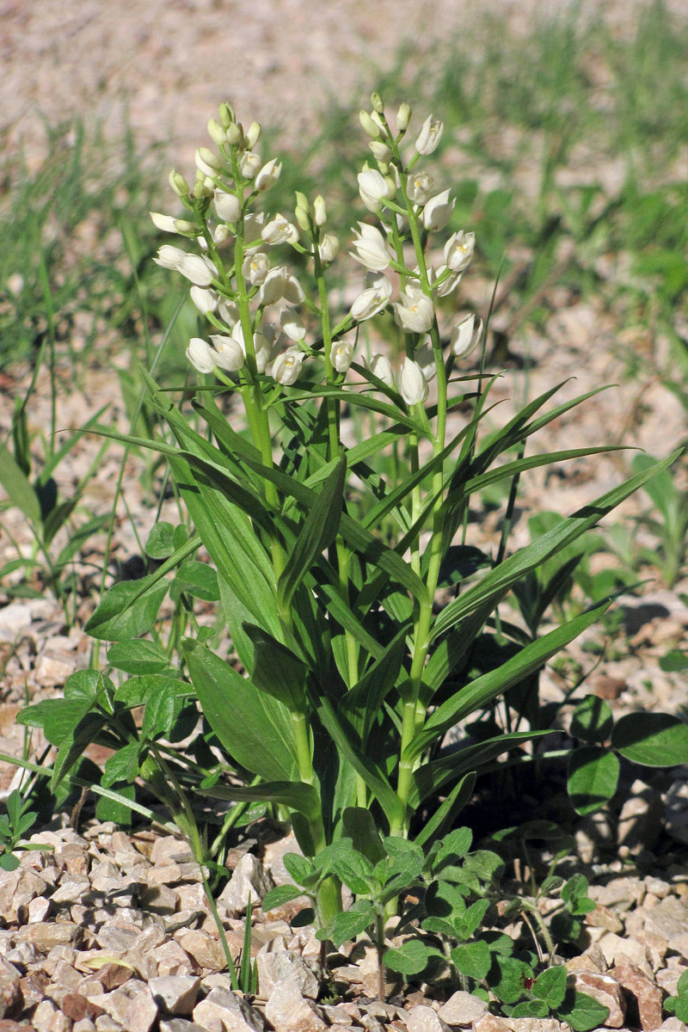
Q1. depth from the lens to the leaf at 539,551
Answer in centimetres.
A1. Approx. 51.2 centimetres.

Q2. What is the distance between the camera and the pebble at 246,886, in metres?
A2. Approx. 0.570 metres.

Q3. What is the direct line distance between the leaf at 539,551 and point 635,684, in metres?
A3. Approx. 0.262 metres.

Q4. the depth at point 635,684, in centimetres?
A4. Approx. 74.8 centimetres.

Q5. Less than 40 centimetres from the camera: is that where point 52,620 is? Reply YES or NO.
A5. NO.

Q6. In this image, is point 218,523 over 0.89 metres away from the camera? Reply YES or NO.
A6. NO.

